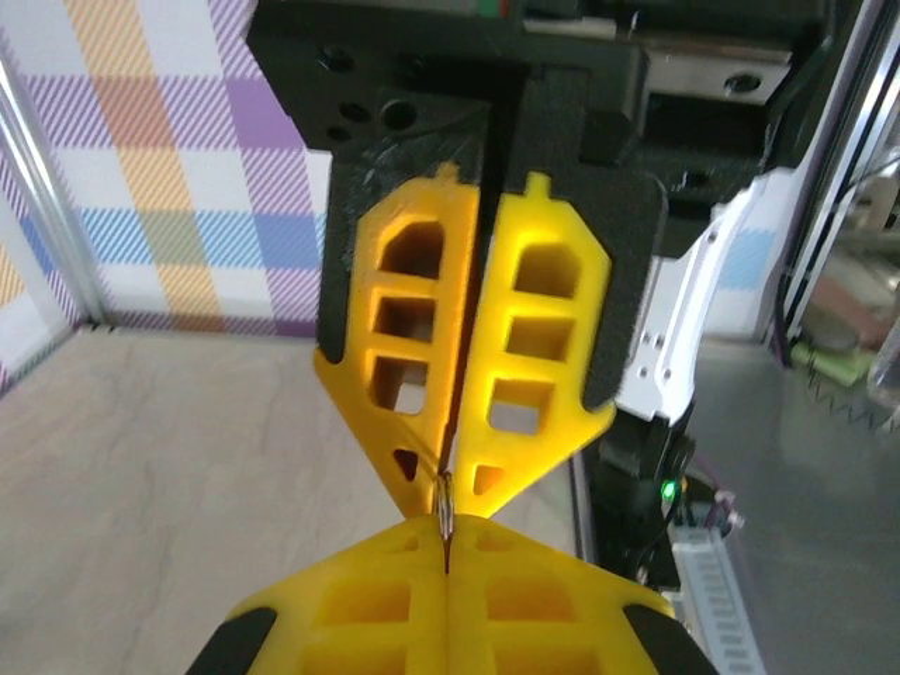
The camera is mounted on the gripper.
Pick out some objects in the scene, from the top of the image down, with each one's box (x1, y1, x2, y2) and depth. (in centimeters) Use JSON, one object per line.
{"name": "clear plastic bottle", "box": [868, 318, 900, 408], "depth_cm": 66.2}
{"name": "green plastic object", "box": [792, 343, 875, 387], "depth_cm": 70.3}

